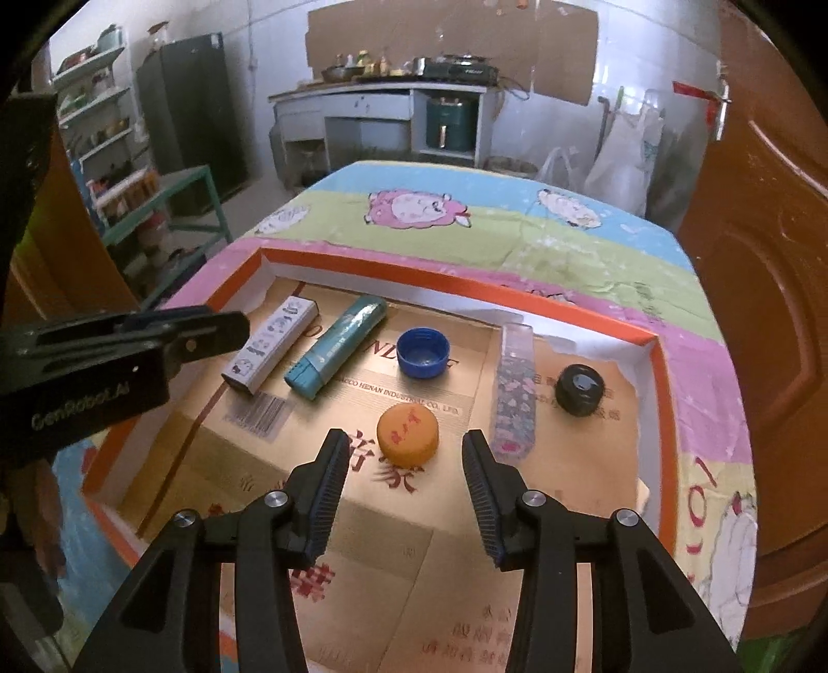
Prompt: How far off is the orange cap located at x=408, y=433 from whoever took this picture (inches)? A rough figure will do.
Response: 6 in

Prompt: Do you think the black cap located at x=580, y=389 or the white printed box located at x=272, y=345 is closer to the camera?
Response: the black cap

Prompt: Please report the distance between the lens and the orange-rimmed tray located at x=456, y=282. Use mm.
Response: 194 mm

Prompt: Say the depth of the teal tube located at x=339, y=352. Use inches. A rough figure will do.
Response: 7 in

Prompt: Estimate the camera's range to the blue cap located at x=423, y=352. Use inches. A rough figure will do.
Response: 7 in

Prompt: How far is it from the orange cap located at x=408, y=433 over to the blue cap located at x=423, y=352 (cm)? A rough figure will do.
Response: 6 cm

